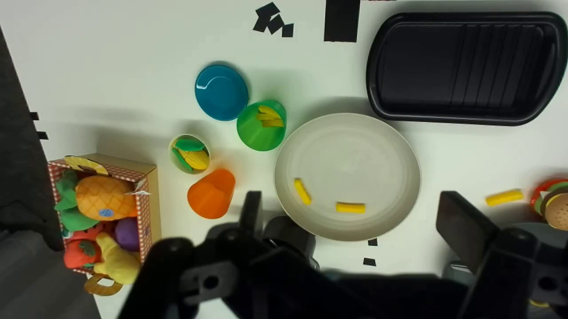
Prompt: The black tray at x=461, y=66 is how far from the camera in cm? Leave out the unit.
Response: 48

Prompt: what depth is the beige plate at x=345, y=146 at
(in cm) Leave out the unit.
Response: 56

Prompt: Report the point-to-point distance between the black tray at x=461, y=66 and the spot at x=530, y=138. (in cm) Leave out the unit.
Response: 16

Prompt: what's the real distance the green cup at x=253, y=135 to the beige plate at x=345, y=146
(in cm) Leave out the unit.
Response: 16

